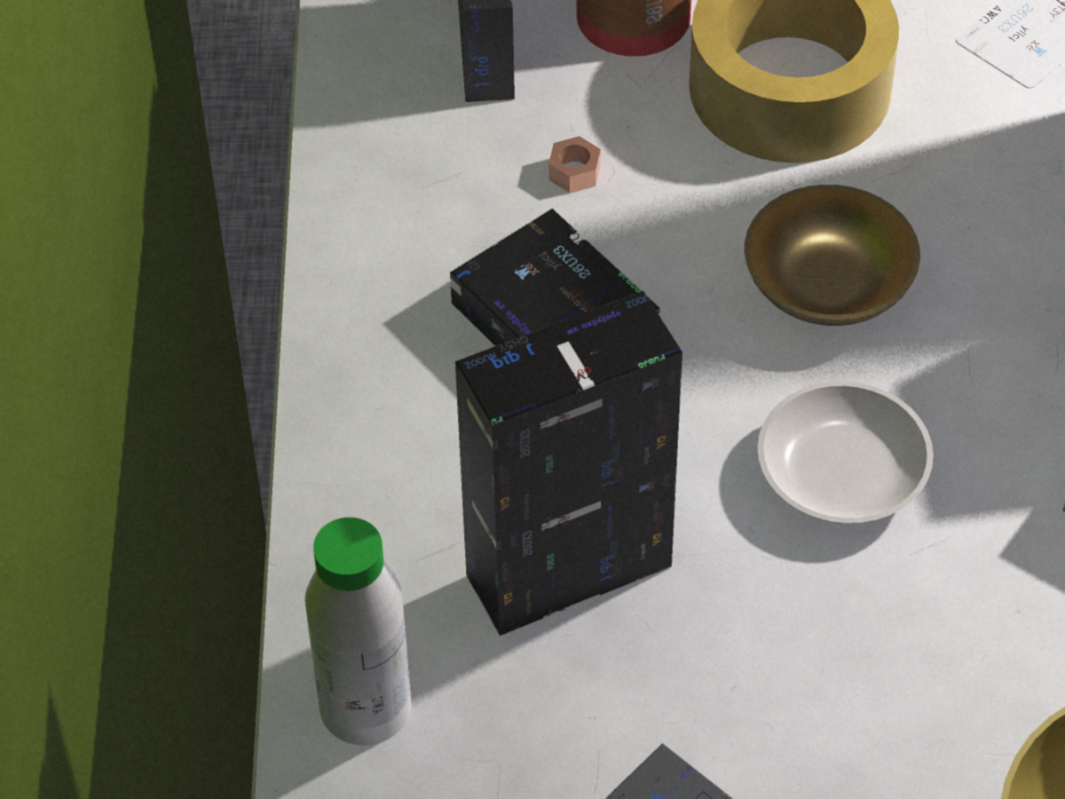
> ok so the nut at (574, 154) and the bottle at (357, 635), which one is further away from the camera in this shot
The nut
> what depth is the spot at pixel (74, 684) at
1.35 m
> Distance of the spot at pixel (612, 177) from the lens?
1.55 m
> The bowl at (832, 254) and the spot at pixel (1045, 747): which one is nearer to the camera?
The spot at pixel (1045, 747)
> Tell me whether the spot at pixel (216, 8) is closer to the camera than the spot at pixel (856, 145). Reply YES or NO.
NO
